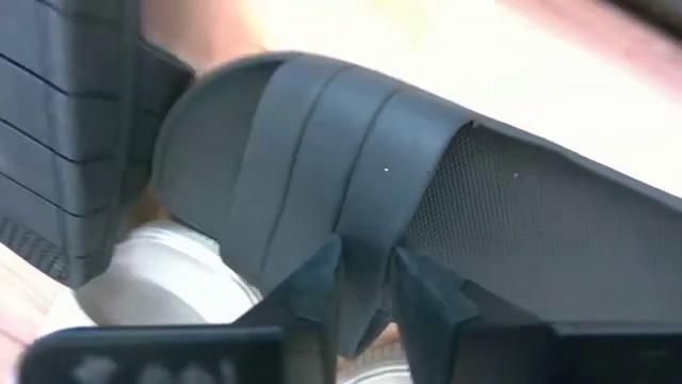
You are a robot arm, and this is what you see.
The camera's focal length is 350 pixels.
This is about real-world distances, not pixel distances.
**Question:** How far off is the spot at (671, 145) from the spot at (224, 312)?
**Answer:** Around 200 millimeters

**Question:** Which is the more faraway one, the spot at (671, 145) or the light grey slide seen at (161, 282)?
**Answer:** The light grey slide seen at (161, 282)

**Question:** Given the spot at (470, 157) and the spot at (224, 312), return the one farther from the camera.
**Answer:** The spot at (224, 312)

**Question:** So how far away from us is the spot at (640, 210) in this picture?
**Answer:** Around 127 millimeters

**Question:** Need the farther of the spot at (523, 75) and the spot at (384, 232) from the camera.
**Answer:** The spot at (523, 75)

